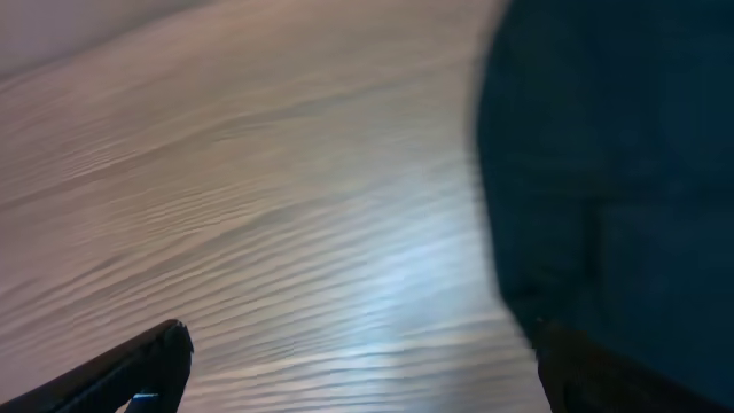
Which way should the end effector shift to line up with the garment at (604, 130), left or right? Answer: Right, as far as I can tell.
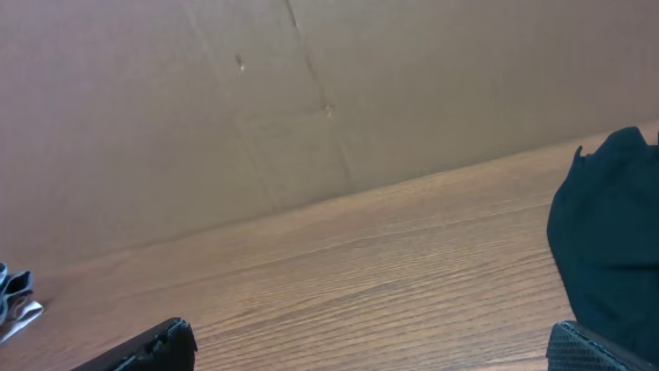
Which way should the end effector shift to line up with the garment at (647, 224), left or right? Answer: Right, as far as I can tell.
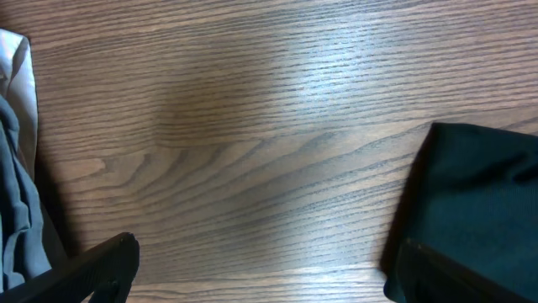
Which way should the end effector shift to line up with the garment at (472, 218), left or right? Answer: Right, as far as I can tell.
